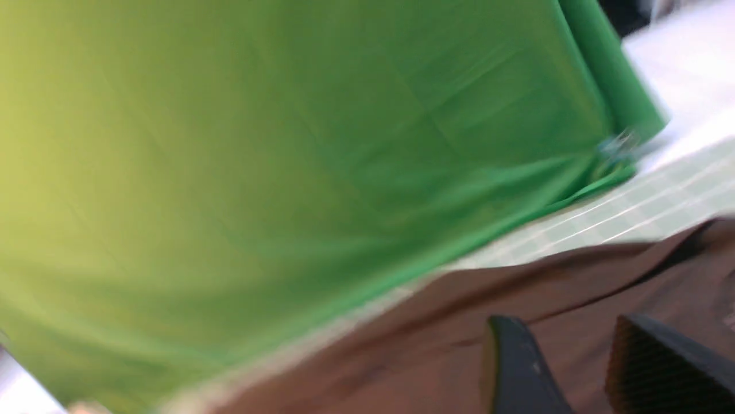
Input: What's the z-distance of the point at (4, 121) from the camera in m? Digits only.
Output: 0.661
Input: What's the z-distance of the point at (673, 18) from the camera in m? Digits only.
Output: 1.096
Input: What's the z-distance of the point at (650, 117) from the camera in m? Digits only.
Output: 0.645
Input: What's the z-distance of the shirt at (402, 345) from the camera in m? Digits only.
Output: 0.616
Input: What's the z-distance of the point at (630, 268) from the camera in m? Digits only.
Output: 0.480
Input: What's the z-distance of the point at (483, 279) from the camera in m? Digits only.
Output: 0.592
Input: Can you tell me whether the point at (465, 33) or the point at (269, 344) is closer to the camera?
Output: point at (465, 33)
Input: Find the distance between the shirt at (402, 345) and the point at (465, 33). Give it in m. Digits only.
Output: 0.368
